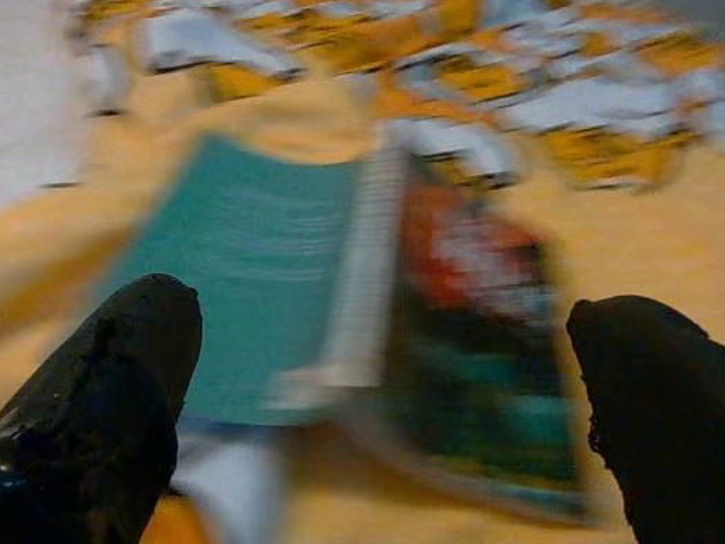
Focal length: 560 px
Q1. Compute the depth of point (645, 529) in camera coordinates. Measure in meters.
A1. 0.082 m

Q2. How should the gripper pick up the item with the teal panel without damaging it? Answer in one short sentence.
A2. Grip it gently by the spine and lift slowly so the covers and pages don't bend.

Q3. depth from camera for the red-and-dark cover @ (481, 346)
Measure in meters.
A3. 0.268 m

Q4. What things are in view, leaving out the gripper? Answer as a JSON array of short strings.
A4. ["book", "patterned cloth"]

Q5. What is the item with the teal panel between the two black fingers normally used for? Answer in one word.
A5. Reading

